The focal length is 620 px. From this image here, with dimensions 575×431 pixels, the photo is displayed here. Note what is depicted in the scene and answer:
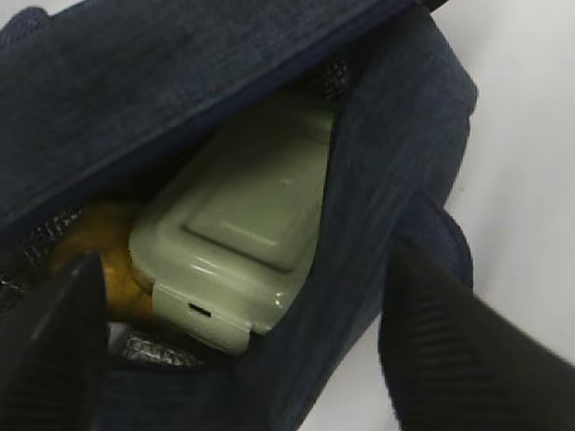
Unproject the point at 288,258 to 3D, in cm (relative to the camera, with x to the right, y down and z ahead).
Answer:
(0.0, 1.8, 26.9)

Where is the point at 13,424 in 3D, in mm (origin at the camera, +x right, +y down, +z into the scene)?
(-33, 25, 76)

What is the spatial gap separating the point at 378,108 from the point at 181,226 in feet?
0.34

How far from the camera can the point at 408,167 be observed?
0.685 ft

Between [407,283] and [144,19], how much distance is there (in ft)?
0.39

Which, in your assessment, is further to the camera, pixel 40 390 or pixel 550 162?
pixel 550 162

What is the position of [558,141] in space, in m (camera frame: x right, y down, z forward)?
(0.156, -0.044, 0.368)

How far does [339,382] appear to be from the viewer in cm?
33.0

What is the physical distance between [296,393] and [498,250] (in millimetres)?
186

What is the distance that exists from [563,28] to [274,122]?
0.21 m

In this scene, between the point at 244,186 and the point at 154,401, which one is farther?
the point at 244,186

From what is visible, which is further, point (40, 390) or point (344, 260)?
point (344, 260)

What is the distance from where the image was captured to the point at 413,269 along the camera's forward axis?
10.8 centimetres

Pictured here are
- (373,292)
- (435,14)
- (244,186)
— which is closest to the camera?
(373,292)

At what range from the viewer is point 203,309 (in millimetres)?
256

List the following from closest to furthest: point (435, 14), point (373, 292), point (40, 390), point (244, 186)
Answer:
point (40, 390), point (373, 292), point (244, 186), point (435, 14)

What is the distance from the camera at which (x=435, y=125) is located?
0.699 feet

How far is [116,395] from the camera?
0.687 feet

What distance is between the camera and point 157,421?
8.12 inches

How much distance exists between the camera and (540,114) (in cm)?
37.6

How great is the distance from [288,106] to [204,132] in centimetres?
13.9

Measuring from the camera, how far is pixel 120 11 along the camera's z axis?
0.587 ft

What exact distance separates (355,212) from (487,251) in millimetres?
162
